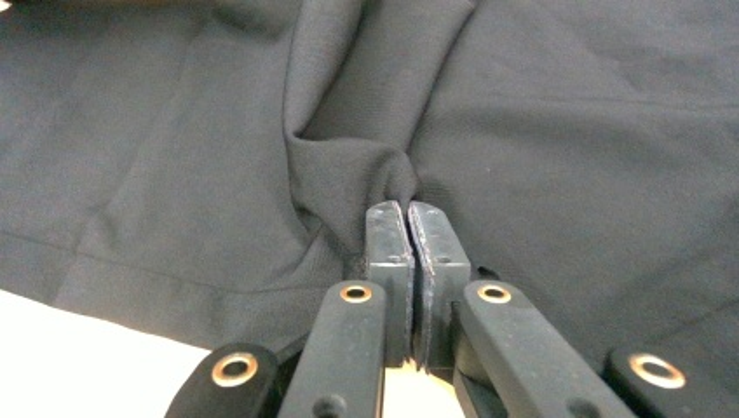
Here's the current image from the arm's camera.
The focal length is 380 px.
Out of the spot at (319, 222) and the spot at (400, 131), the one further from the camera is the spot at (400, 131).
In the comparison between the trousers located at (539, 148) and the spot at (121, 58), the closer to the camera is the trousers located at (539, 148).
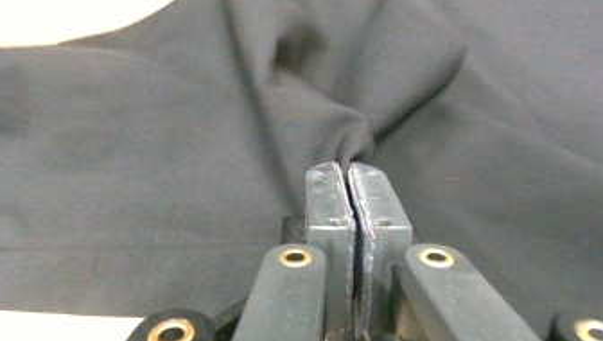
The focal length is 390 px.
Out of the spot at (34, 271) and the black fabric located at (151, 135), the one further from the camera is the black fabric located at (151, 135).
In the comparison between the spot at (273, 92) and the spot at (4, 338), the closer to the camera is the spot at (4, 338).
